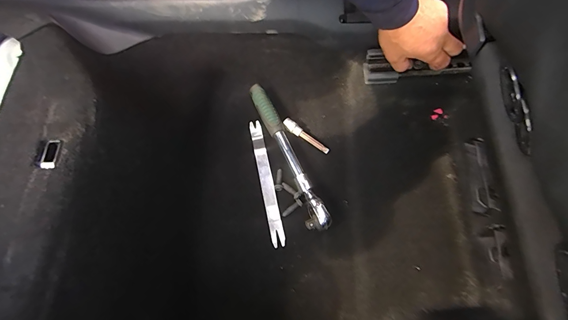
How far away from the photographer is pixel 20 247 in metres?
0.292

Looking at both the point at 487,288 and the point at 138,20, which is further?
the point at 138,20

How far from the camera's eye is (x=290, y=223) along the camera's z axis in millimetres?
528

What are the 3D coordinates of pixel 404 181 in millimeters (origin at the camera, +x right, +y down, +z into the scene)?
(216, 38, 537)

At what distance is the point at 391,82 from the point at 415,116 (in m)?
0.093

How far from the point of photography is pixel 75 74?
1.223 feet

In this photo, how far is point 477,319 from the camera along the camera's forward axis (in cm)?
42.0

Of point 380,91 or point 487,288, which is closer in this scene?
point 487,288

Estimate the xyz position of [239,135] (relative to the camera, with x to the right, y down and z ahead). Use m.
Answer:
(-0.088, -0.049, 0.592)

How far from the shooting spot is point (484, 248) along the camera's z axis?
46.6cm

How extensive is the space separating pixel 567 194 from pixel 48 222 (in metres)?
0.463

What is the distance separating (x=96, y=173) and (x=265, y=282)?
0.294 metres

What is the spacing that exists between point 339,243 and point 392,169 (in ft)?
0.545

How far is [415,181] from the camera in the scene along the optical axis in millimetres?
536

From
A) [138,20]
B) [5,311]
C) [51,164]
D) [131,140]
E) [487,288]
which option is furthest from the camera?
[138,20]

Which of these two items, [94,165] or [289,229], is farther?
[289,229]

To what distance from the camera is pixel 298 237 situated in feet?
1.703

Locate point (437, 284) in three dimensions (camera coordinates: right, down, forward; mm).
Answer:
(240, 194, 468)

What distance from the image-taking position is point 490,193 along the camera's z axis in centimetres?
47.7

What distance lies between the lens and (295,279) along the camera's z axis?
488 millimetres

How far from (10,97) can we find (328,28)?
463 millimetres

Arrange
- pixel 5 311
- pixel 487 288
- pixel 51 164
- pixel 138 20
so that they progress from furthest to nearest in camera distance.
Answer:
1. pixel 138 20
2. pixel 487 288
3. pixel 51 164
4. pixel 5 311

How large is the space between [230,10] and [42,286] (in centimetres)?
44.9
